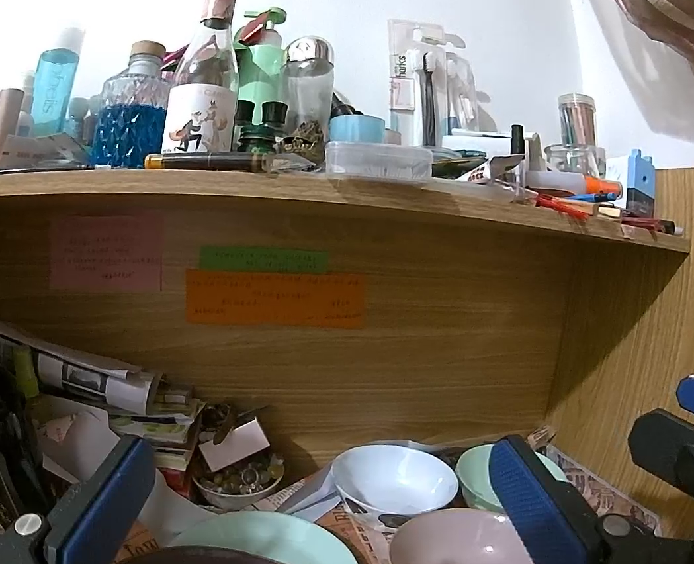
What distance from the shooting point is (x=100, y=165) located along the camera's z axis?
0.243 meters

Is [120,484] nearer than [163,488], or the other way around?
[120,484]

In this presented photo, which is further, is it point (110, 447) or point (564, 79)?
point (564, 79)

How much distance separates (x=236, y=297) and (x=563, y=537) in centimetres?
41.7

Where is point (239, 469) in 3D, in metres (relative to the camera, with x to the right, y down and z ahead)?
(-0.115, 0.200, 0.395)

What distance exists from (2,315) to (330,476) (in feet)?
1.487

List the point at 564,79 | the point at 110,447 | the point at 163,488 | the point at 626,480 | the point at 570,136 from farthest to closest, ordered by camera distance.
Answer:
1. the point at 564,79
2. the point at 570,136
3. the point at 626,480
4. the point at 163,488
5. the point at 110,447

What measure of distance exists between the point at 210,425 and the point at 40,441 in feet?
0.614

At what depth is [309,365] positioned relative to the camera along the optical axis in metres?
0.473

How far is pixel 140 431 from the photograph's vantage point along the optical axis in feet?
1.040

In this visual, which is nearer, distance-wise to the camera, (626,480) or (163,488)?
(163,488)

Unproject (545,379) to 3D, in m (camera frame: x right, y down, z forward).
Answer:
(0.304, 0.141, 0.557)

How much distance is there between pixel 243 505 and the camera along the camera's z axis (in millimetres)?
367

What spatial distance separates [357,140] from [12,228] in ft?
1.384

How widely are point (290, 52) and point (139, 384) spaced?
327mm

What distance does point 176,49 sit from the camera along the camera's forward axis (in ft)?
1.291

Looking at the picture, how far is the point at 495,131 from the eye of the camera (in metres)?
0.510

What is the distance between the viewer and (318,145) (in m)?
0.288

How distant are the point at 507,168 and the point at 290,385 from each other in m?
0.338

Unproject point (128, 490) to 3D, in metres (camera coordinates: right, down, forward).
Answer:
(-0.053, 0.050, 0.079)

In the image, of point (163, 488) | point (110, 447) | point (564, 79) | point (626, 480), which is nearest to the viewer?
point (110, 447)

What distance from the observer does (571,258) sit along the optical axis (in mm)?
534

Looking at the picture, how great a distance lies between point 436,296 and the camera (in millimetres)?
497
